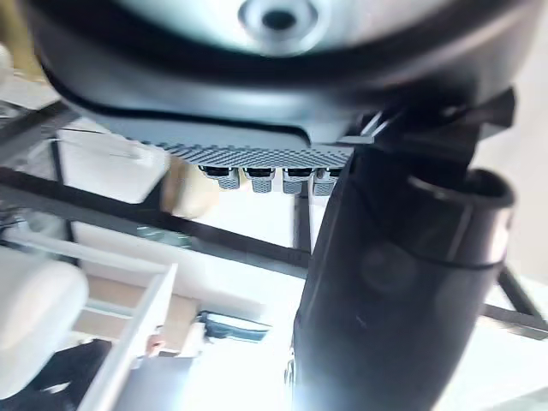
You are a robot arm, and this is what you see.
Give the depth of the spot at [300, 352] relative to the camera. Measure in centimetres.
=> 7.2 centimetres, roughly.
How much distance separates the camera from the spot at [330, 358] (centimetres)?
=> Approximately 6.3 centimetres.
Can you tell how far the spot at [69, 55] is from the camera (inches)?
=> Maybe 1.6 inches.
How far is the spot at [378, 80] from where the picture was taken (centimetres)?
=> Estimated at 4.2 centimetres.
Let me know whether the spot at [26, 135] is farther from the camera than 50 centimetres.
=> No
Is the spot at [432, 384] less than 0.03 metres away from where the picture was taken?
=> No
